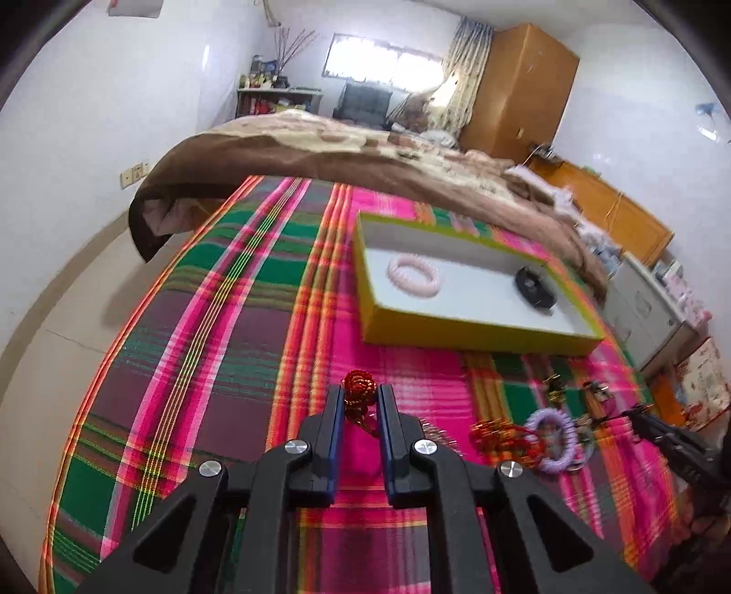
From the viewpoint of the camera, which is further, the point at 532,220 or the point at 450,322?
the point at 532,220

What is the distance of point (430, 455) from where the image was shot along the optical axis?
0.233 feet

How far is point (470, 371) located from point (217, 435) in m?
0.173

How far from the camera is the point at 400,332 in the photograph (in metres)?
0.187

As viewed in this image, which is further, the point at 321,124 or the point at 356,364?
the point at 321,124

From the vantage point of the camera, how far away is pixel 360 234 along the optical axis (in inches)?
9.54

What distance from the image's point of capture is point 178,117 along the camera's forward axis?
1136mm

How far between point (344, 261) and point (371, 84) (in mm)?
2929

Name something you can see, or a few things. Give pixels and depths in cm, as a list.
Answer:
- red beaded ornament [359, 393]: 12.3 cm
- brown blanket [150, 228]: 67.5 cm
- yellow box [480, 328]: 18.9 cm

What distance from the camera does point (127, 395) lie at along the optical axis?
11.5cm

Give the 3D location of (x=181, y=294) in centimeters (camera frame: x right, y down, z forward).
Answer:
(-13.5, -1.8, 17.8)

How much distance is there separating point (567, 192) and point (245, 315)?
2081mm

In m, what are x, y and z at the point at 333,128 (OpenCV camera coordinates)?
(-0.137, -0.898, 1.095)

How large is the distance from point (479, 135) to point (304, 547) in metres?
2.780

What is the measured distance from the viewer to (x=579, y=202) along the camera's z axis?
1.349m

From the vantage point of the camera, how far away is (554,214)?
1073 millimetres

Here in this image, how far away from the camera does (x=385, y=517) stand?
11.3cm

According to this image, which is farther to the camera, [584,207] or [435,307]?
[584,207]
